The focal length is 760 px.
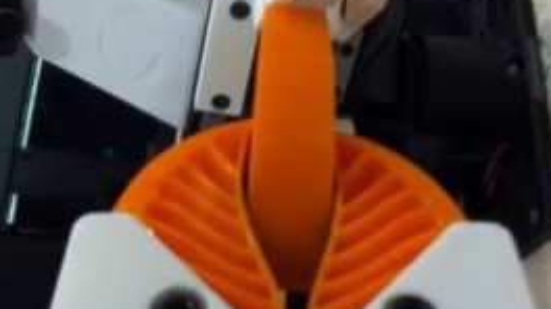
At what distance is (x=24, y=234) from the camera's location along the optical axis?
1.72 metres

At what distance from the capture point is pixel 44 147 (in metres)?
2.88

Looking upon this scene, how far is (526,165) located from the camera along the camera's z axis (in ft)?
1.43

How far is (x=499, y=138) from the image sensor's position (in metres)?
0.47

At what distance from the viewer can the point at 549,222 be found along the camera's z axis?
41.0 cm

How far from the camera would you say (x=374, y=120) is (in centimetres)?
43.2

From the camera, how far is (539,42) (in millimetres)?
457

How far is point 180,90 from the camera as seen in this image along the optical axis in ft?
1.10
